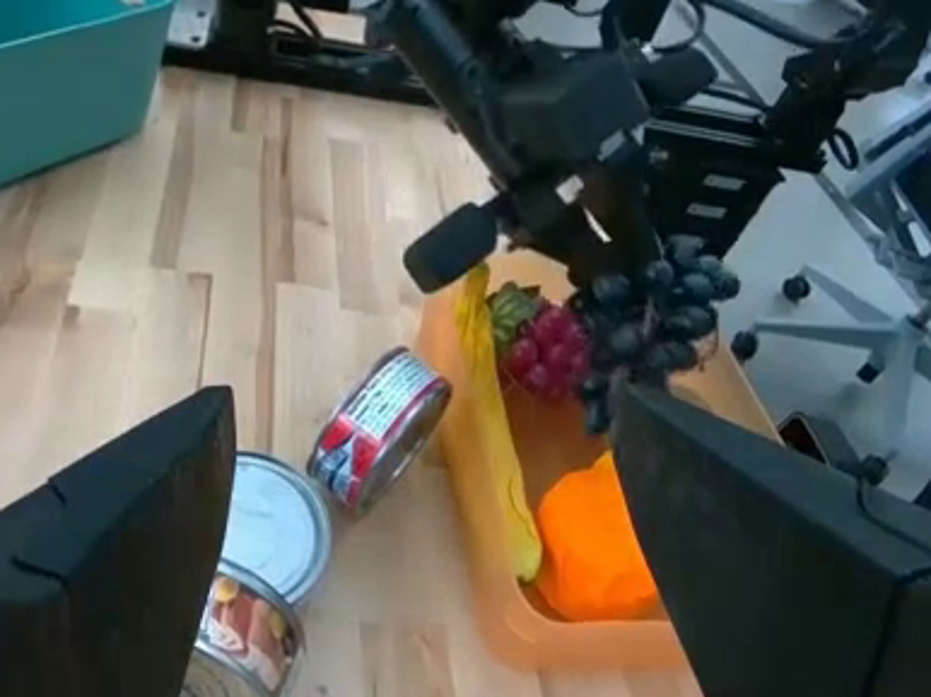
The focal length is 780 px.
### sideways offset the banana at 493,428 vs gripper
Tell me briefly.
6.2 cm right, more or less.

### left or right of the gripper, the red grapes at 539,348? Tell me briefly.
Easy: right.

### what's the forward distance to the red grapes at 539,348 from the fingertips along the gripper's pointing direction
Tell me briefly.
34.9 cm along the approach axis.

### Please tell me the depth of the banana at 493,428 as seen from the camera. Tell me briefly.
It's about 42.6 cm away.

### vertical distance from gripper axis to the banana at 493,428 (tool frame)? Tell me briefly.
Moving 16.7 cm down aligns it.

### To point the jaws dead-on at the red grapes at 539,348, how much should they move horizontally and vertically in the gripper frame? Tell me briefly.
Go 10.2 cm right and 15.3 cm down.

